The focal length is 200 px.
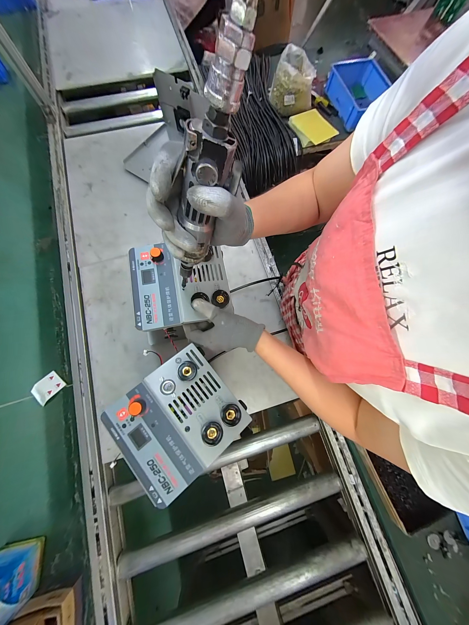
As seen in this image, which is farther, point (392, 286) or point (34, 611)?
point (34, 611)

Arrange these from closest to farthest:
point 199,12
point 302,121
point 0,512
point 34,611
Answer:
point 34,611
point 0,512
point 302,121
point 199,12

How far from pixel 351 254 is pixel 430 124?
4.22 inches

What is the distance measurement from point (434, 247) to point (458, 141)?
7.6 cm

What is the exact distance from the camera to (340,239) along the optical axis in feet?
0.764

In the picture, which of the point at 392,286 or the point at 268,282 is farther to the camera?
the point at 268,282

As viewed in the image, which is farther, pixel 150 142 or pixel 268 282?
pixel 150 142

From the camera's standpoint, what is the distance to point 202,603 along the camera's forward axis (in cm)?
49.3

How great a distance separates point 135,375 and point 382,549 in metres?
0.754

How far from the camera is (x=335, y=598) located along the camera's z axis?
663mm

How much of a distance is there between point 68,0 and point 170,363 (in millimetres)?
1954

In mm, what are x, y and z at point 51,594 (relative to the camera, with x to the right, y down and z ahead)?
(-385, 594, 426)

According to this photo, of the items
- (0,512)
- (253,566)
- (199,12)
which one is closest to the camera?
(0,512)

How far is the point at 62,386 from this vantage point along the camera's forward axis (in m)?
0.563

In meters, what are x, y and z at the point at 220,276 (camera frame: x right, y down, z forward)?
(-0.027, -0.067, 0.377)

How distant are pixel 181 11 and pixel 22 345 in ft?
7.336

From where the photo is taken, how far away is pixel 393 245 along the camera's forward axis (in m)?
0.186

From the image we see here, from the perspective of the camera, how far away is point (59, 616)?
0.405 metres

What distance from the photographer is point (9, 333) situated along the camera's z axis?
60.6 centimetres

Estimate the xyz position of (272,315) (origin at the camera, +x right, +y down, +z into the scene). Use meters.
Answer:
(0.122, 0.009, 0.649)

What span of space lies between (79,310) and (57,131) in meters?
0.775

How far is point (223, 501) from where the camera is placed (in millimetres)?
587

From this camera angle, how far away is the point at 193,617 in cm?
48.0
